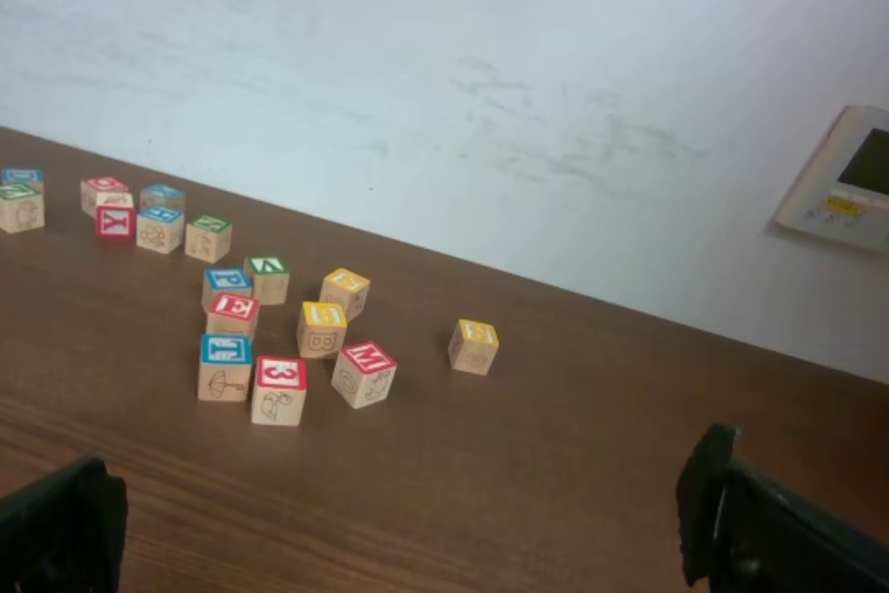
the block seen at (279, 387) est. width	31 millimeters.
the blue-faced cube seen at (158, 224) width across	39 millimeters.
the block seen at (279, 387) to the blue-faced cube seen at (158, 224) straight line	229 millimeters.
